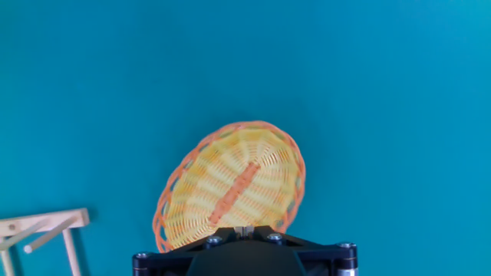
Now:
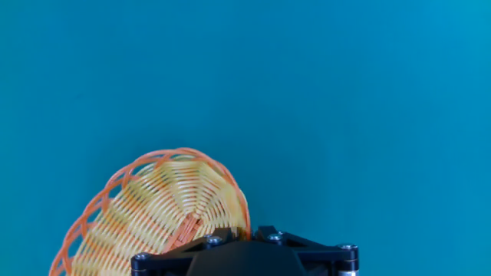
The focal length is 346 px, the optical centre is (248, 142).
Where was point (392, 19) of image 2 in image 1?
[386, 11]
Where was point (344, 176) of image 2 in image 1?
[348, 141]
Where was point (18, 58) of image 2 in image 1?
[96, 62]
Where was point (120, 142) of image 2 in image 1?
[175, 122]
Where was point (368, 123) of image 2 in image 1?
[367, 98]
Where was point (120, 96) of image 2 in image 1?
[173, 87]
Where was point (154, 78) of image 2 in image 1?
[198, 72]
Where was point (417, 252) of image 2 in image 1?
[408, 197]
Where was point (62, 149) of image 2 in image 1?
[134, 129]
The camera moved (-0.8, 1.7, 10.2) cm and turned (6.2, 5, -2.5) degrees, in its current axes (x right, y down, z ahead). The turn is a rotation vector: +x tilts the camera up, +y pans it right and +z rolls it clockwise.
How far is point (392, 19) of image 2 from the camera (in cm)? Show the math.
In image 1: (386, 11)
Lens distortion: small
Corrected for the turn = (386, 11) rotated by (-6.2, -5, 2.5) degrees = (353, 61)
Disparity in y = 61 - 19 = 42 px
Pixels from centre = 61 - 142 = -81 px
Depth = (focal length · move down - pixels from centre · move ahead) / disparity = (346 · 1.7 - (-81) · 10.2) / 42 = (588.2 - (-826.2)) / 42 = 1414.4 / 42 = 33.7 cm
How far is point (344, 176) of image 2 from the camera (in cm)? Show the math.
In image 1: (348, 141)
Lens distortion: small
Corrected for the turn = (348, 141) rotated by (-6.2, -5, 2.5) degrees = (316, 182)
Disparity in x = 316 - 344 = -28 px
Pixels from centre = 316 - 248 = 68 px
Depth = (focal length · move right - pixels from centre · move ahead) / disparity = (346 · (-0.8) - 68 · 10.2) / (-28) = (-276.8 - 693.6) / (-28) = -970.4 / (-28) = 34.7 cm
